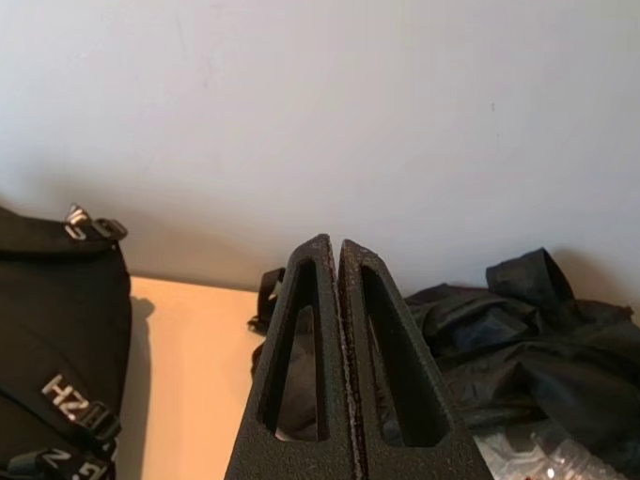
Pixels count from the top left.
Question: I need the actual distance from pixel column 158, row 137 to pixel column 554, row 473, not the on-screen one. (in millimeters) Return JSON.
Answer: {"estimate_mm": 555}

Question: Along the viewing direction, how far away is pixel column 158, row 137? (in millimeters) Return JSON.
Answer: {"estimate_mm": 667}

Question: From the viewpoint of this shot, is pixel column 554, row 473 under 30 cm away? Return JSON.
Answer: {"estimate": false}

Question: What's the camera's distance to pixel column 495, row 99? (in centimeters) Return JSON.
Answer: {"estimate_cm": 60.8}

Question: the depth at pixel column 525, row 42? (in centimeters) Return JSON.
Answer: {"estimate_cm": 57.0}

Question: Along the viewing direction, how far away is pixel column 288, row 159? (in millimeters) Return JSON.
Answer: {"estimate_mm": 672}

